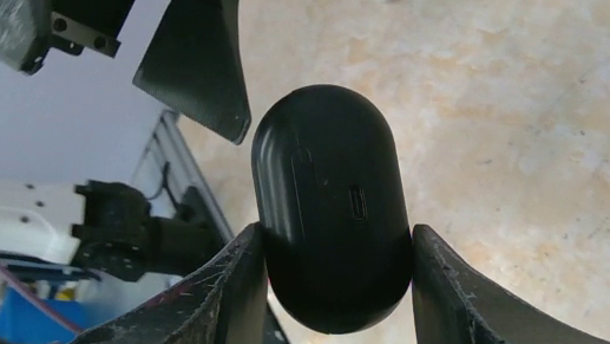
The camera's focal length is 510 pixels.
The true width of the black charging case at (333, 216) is 3.8 cm.
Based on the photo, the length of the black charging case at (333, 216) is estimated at 6.4 cm.
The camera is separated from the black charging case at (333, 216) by 12.9 cm.
